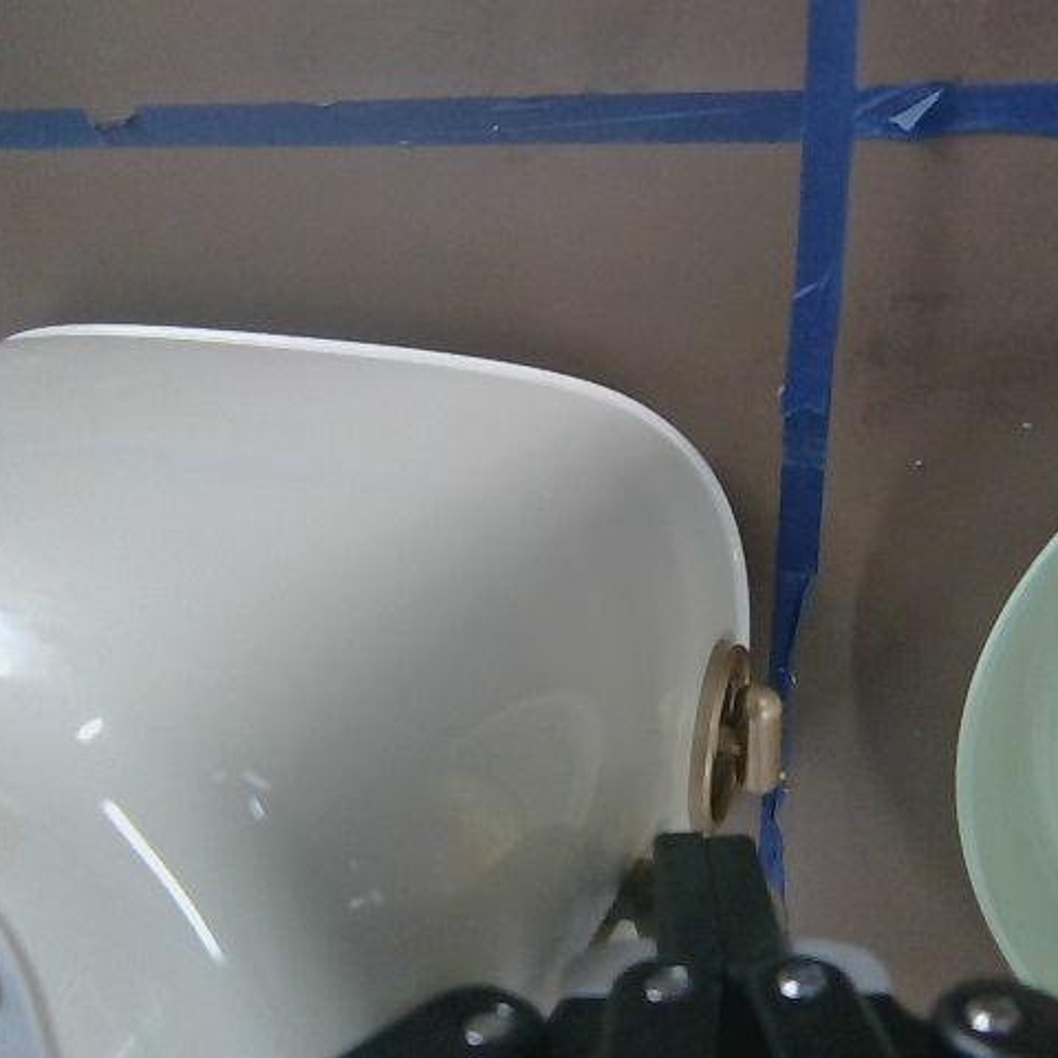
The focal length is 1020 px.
camera depth of the round beige knob: 8.2 inches.
the round beige knob estimated length: 1.3 inches.
